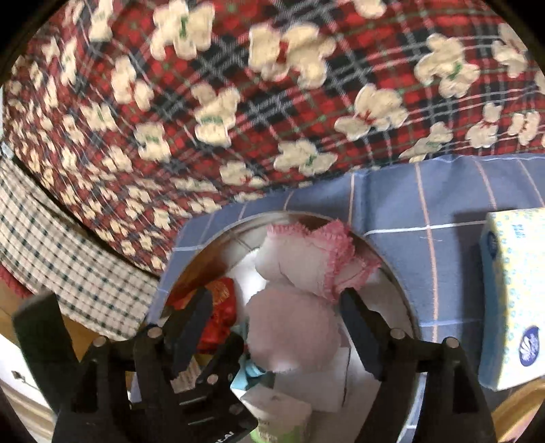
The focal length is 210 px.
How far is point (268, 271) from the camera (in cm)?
17.9
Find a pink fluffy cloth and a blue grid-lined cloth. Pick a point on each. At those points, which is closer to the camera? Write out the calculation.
Pink fluffy cloth: at (320, 262), depth ~ 13.5 cm
Blue grid-lined cloth: at (421, 214), depth ~ 17.7 cm
Depths: 13.5 < 17.7
Closer: pink fluffy cloth
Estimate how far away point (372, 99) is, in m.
0.149
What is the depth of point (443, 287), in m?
0.134
